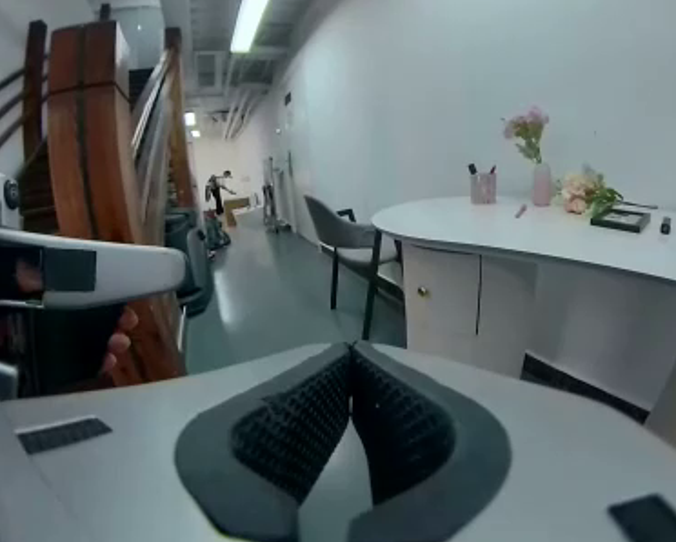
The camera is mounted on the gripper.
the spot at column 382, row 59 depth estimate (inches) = 53.1
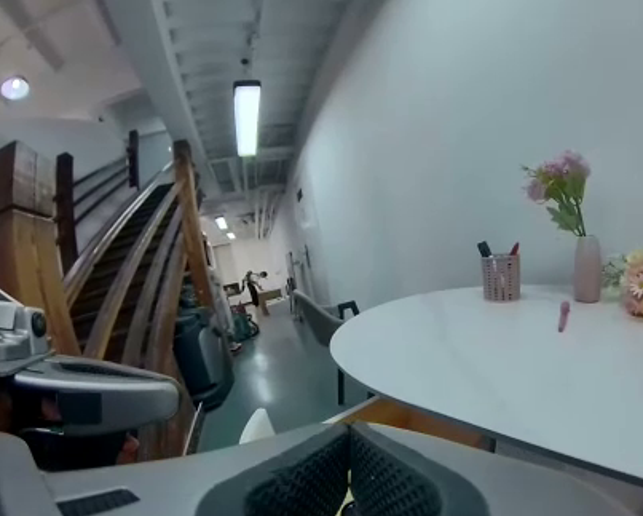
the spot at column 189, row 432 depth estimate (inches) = 46.8
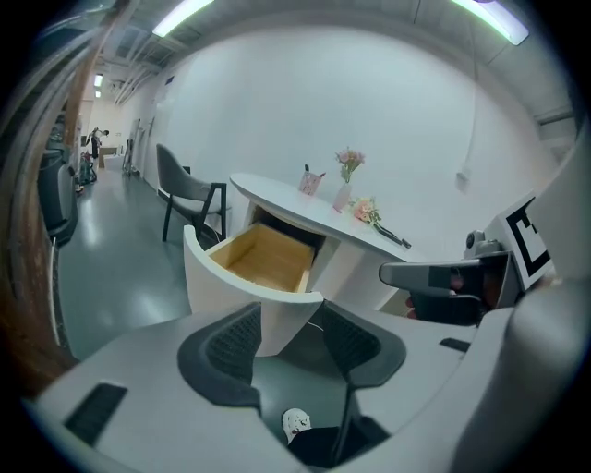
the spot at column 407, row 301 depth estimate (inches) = 5.4
